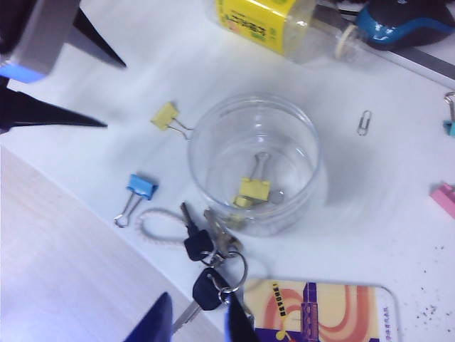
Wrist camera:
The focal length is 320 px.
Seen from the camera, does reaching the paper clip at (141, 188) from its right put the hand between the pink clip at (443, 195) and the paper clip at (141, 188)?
yes
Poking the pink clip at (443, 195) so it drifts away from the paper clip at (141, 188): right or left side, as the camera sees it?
left
